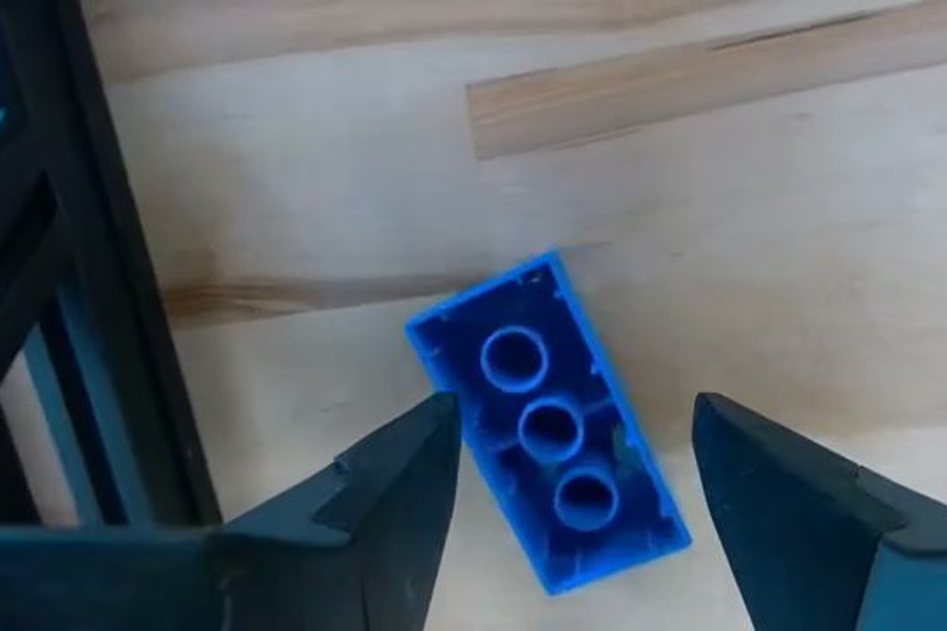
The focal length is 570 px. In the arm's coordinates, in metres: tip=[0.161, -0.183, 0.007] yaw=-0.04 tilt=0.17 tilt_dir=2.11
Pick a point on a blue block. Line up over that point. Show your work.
Blue block: at (546, 421)
Where the gripper would land: (586, 413)
Error right in the image: about -0.008 m
Error up in the image: about -0.002 m
Image right, in the arm's axes = (cos(yaw), sin(yaw)) = (cos(-0.04), sin(-0.04)) = (0.999, -0.040)
Image up, in the arm's axes = (-sin(yaw), cos(yaw)) = (0.040, 0.999)
Move = error right * image right + error up * image up = -0.008 * (0.999, -0.040) + (-0.002) * (0.040, 0.999) = (-0.008, -0.002) m
Goal = tip + move = (0.161, -0.183) + (-0.008, -0.002) = (0.153, -0.185) m
Length of the move = sqrt((-0.008)^2 + (-0.002)^2) = 0.008 m
Lined up before moving (within 0.02 m)? 0.008 < 0.02, so yes
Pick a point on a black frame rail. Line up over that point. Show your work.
Black frame rail: at (100, 263)
Where the gripper would land: (586, 413)
Error right in the image: about -0.107 m
Error up in the image: about 0.030 m
Image right, in the arm's axes = (cos(yaw), sin(yaw)) = (cos(-0.04), sin(-0.04)) = (0.999, -0.040)
Image up, in the arm's axes = (-sin(yaw), cos(yaw)) = (0.040, 0.999)
Move = error right * image right + error up * image up = -0.107 * (0.999, -0.040) + 0.030 * (0.040, 0.999) = (-0.106, 0.034) m
Goal = tip + move = (0.161, -0.183) + (-0.106, 0.034) = (0.055, -0.149) m
Length of the move = sqrt((-0.106)^2 + 0.034^2) = 0.111 m
Lined up before moving (within 0.02 m)? 0.111 >= 0.02, so no
